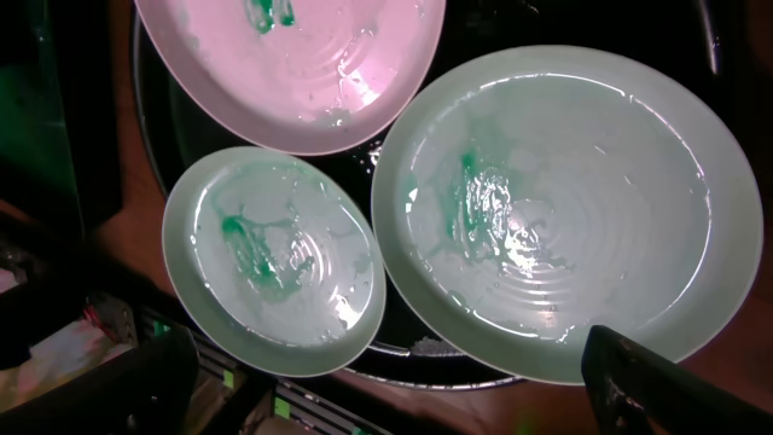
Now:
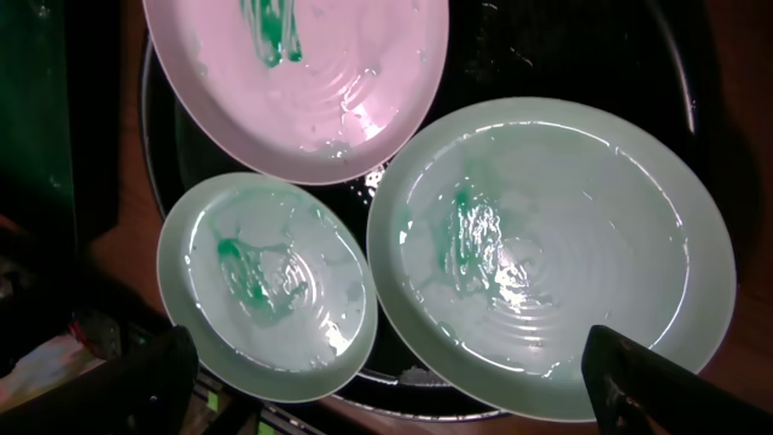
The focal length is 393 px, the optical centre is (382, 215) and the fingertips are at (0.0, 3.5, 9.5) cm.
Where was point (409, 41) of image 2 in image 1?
out of view
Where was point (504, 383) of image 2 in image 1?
[517, 350]
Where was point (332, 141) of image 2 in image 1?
[331, 109]
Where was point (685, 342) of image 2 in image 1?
[705, 302]
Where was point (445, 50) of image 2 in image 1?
[444, 2]
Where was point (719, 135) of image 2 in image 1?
[744, 76]
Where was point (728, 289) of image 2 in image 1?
[755, 241]
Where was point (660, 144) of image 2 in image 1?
[680, 87]
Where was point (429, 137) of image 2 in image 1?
[430, 97]
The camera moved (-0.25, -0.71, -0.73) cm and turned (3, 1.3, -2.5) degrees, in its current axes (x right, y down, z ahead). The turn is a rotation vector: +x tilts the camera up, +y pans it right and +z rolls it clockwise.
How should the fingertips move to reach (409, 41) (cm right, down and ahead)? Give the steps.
Match in image 1: out of view, so can't triangulate
Depth by eye ≈ 21.2 cm
Right of the camera = (x − centre x) × depth / focal length = (409 − 382) × 21.2 / 393 = 1.5 cm
Down from the camera = (y − centre y) × depth / focal length = (41 − 215) × 21.2 / 393 = -9.4 cm
From the fingertips = (right, down, depth) − fingertips = (1.5, -9.4, 21.2) − (0.0, 3.5, 9.5) = (1.5, -12.9, 11.7) cm
Between the fingers? no
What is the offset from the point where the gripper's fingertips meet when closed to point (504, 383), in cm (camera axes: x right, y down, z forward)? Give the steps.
Match in image 1: (517, 350)
Lens distortion: small
Corrected for the turn = (517, 350) rotated by (-3, -1.3, 2.5) degrees = (503, 378)
Shift in y = 378 − 383 = -5 px, too small to triangulate
Depth by eye ≈ 25.4 cm
Right of the camera = (x − centre x) × depth / focal length = (504 − 382) × 25.4 / 393 = 7.9 cm
Down from the camera = (y − centre y) × depth / focal length = (383 − 215) × 25.4 / 393 = 10.9 cm
From the fingertips = (right, down, depth) − fingertips = (7.9, 10.9, 25.4) − (0.0, 3.5, 9.5) = (7.9, 7.4, 15.9) cm
Between the fingers? no
